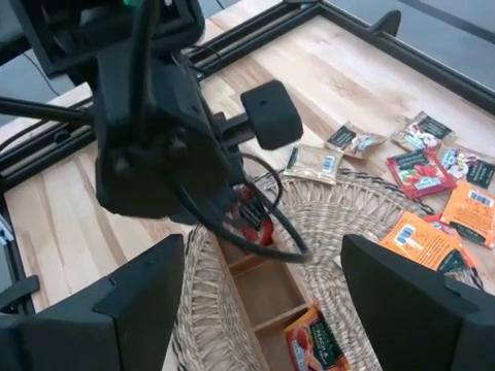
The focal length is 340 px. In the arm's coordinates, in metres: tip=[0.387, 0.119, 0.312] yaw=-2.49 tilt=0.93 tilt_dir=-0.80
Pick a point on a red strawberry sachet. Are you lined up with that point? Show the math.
Red strawberry sachet: pixel (423, 179)
Going straight down, the gripper lands at: (285, 351)
Offset right in the picture ≈ 0.208 m
Offset up in the picture ≈ 0.214 m
Picture right, in the arm's axes = (cos(yaw), sin(yaw)) = (cos(-2.49), sin(-2.49)) = (-0.795, -0.606)
Picture up, in the arm's axes = (-sin(yaw), cos(yaw)) = (0.606, -0.795)
Move = offset right × picture right + offset up × picture up = 0.208 × (-0.795, -0.606) + 0.214 × (0.606, -0.795) = (-0.036, -0.296) m
Target = tip + move = (0.387, 0.119) + (-0.036, -0.296) = (0.351, -0.177) m
Length of the move = √((-0.036)² + (-0.296)²) = 0.298 m
Lined up (within 0.02 m)? 0.298 ≥ 0.02, so no
